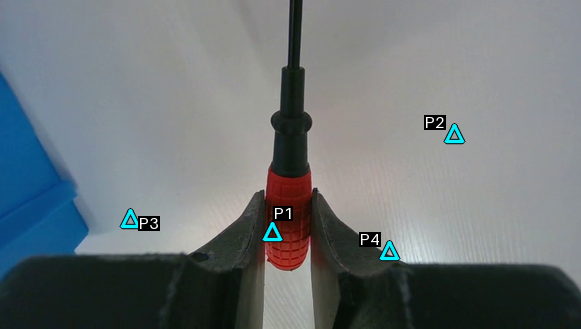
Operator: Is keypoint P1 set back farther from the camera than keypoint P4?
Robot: No
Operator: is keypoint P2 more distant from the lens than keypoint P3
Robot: No
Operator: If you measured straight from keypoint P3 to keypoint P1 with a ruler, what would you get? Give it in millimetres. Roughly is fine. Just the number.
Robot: 208
